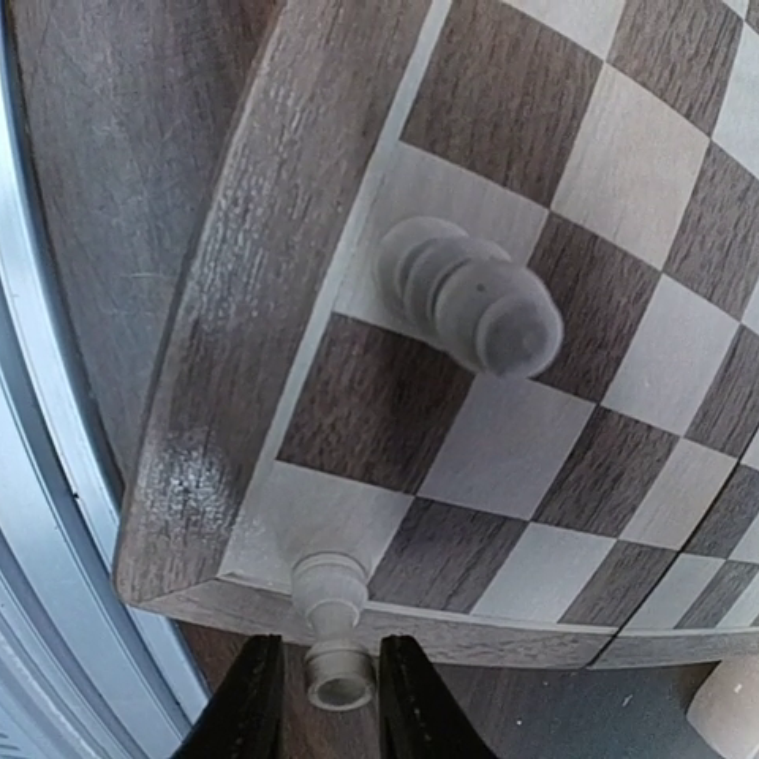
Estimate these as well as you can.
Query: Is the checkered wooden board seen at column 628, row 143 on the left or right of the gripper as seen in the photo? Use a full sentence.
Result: To bring the tool in line with the checkered wooden board seen at column 628, row 143, nudge it right.
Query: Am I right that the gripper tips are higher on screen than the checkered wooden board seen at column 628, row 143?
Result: No.
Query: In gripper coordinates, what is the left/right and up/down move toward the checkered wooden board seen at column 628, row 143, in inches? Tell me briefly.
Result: Move the gripper 2.2 in right and 3.7 in up.
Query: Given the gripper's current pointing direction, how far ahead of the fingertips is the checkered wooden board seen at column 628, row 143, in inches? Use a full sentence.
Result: The forward distance from the fingertips along the tool axis to the checkered wooden board seen at column 628, row 143 is 1.2 in.
